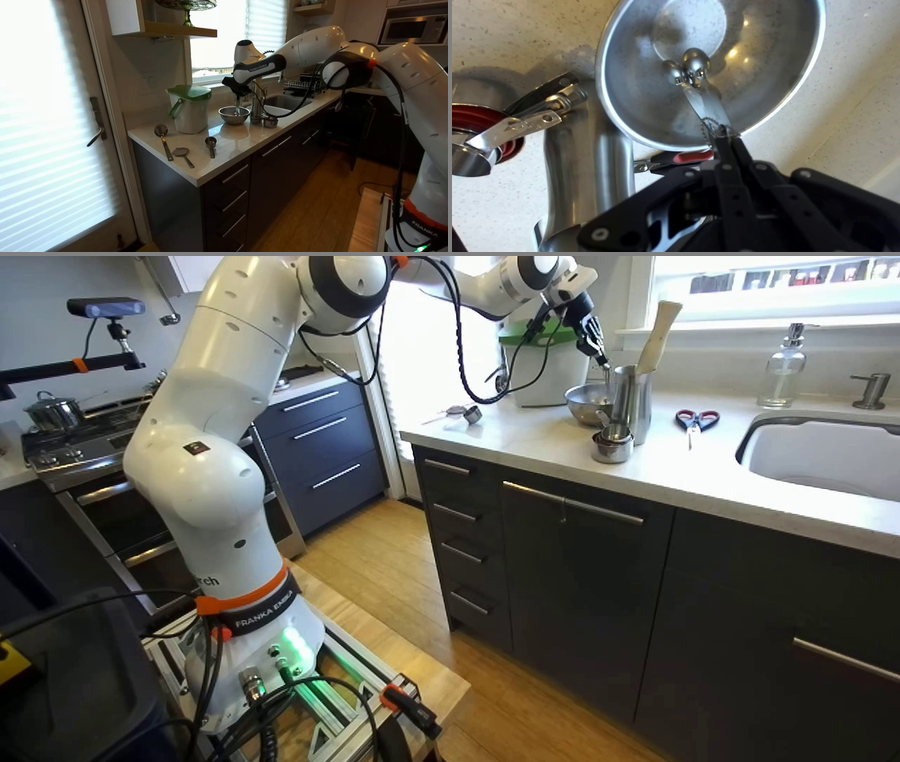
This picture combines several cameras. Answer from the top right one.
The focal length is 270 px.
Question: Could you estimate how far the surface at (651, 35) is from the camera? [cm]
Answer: Around 26.1 cm.

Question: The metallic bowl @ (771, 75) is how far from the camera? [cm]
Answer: Close to 28.6 cm.

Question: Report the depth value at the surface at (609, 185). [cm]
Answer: It's 21.6 cm away.

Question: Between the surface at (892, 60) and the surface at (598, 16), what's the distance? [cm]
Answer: About 43.7 cm, straight-line.

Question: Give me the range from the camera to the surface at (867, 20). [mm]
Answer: It's 335 mm away.

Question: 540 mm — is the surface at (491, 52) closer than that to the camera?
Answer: Yes.

